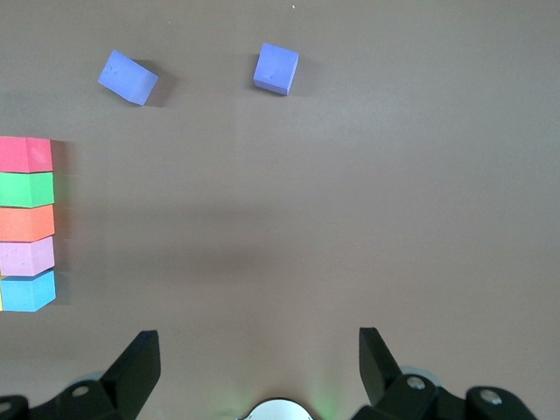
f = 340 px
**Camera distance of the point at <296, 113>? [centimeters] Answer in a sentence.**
The camera sees the point at <296, 113> at a depth of 61.7 centimeters.

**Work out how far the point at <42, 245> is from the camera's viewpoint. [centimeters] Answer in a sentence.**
From where the picture was taken, the point at <42, 245> is about 63.5 centimeters away.

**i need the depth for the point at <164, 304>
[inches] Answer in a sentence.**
In camera coordinates, the point at <164, 304> has a depth of 27.0 inches.

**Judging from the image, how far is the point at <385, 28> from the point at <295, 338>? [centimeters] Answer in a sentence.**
Going straight from the point at <385, 28> to the point at <295, 338> covers 61.1 centimeters.

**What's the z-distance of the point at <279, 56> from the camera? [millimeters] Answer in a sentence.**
From the lens, the point at <279, 56> is about 547 millimeters away.

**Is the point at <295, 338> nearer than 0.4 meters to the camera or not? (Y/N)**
N

